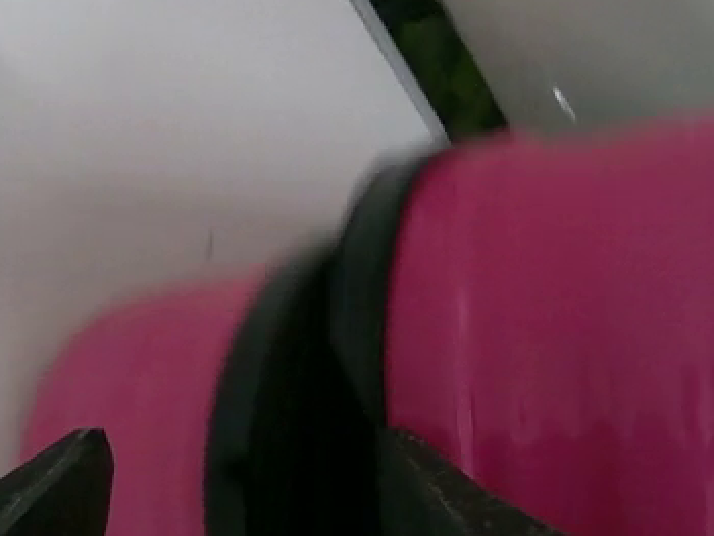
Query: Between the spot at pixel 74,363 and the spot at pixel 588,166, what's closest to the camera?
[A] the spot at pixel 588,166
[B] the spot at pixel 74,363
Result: A
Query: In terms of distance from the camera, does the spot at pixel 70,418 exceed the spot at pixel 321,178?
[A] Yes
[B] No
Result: B
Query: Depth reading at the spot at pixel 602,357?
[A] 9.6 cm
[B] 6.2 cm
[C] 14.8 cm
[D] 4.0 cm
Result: C
